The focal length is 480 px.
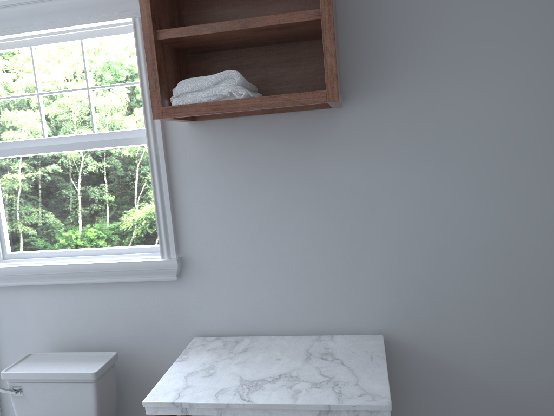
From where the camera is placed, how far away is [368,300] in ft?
6.59

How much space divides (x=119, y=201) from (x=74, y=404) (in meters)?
12.3

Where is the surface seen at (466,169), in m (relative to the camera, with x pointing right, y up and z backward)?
(0.74, 0.15, -1.87)

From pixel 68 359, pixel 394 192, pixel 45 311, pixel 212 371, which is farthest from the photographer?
pixel 45 311

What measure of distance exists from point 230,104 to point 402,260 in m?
0.94

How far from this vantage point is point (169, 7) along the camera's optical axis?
1.78 m

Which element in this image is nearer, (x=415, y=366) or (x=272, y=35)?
(x=272, y=35)

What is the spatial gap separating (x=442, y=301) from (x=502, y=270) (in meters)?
0.26

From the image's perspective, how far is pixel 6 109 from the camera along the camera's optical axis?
523 inches

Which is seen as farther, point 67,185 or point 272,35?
point 67,185

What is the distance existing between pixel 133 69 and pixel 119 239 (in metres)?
5.03

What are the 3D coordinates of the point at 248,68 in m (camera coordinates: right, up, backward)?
(-0.12, 0.56, -1.93)

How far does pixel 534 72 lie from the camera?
1.78 meters

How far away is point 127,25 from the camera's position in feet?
6.67

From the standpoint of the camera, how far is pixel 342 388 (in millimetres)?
1606

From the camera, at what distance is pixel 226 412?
158 cm

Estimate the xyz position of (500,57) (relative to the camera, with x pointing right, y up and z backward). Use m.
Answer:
(0.83, 0.56, -1.79)

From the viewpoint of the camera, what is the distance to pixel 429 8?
5.91 ft

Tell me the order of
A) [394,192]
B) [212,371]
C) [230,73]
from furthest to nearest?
[394,192] → [212,371] → [230,73]

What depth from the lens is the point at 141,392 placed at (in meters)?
2.25

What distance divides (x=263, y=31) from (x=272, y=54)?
0.25 metres

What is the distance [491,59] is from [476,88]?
0.11m

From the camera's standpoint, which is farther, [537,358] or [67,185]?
[67,185]
